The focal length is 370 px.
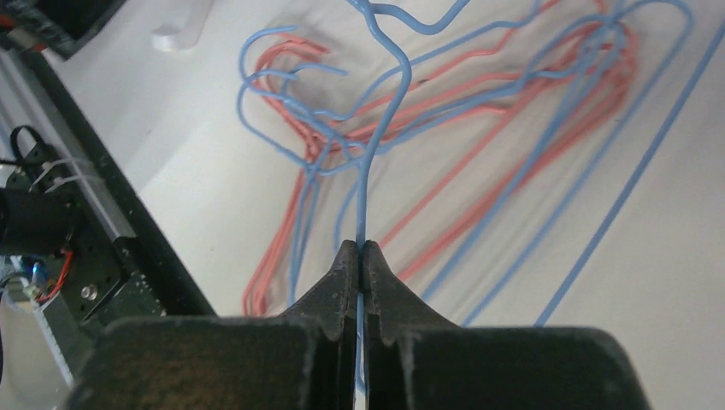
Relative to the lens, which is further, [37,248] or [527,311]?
[37,248]

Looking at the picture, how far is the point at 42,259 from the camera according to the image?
14.68 inches

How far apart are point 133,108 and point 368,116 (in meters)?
0.26

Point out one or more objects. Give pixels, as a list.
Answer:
- blue hanger (381, 128)

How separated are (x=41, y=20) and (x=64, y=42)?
0.43 inches

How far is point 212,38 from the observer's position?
361 mm

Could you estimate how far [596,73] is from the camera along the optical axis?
0.25 m

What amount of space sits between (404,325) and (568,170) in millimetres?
227

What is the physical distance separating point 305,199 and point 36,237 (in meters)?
0.26

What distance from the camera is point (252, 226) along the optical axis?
1.046 ft

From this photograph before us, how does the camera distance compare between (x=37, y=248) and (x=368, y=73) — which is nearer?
(x=368, y=73)

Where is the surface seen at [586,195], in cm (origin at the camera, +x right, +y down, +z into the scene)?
(14.8, -0.7, 24.5)

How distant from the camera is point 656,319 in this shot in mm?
224

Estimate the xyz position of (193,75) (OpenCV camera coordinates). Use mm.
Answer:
(-170, -128, 361)

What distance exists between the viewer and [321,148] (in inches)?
12.17

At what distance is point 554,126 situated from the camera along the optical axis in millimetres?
256

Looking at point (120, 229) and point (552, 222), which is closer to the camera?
point (552, 222)

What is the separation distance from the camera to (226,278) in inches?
12.59
